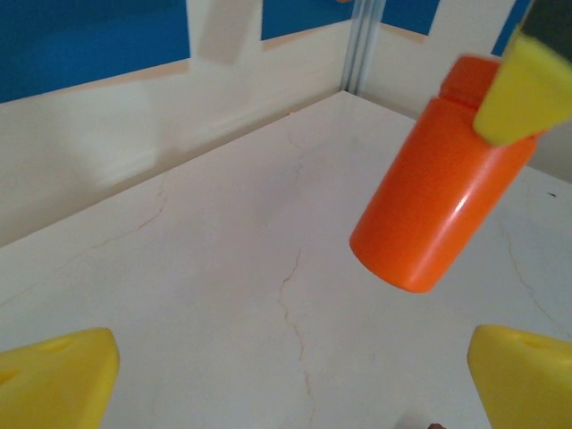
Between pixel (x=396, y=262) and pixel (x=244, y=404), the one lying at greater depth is pixel (x=244, y=404).
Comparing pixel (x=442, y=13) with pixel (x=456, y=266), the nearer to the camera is pixel (x=456, y=266).
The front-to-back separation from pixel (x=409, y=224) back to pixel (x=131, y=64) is 8.2 inches.
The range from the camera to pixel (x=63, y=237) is 14.3 inches.
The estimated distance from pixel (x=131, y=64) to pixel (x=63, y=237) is 7.7 inches.
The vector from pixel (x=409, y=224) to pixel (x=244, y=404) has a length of 7.4 inches.
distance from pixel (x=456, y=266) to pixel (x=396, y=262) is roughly 9.8 inches
